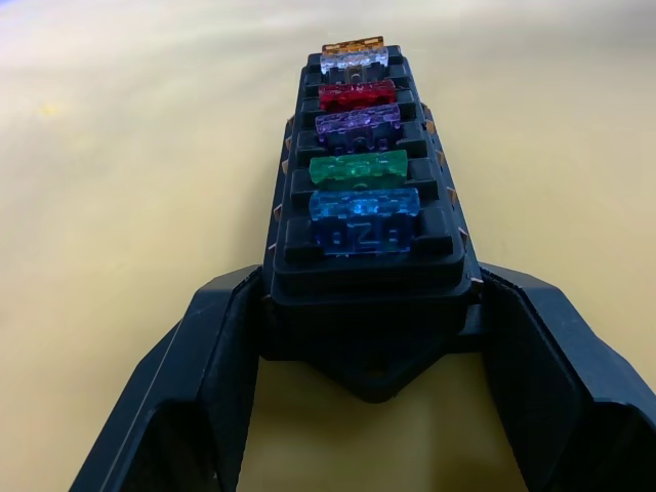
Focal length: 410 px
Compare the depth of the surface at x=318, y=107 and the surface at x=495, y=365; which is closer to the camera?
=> The surface at x=495, y=365 is closer to the camera.
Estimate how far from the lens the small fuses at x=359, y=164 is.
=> I'd estimate 9.6 centimetres.
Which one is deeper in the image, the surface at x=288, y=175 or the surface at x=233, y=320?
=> The surface at x=288, y=175 is further away.
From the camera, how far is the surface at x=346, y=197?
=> I'd estimate 8.3 centimetres.
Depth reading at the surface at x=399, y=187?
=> I'd estimate 9.3 centimetres.
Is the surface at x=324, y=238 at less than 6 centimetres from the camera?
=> No.
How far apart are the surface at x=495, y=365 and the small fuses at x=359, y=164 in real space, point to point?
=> I'd say 5.3 centimetres.
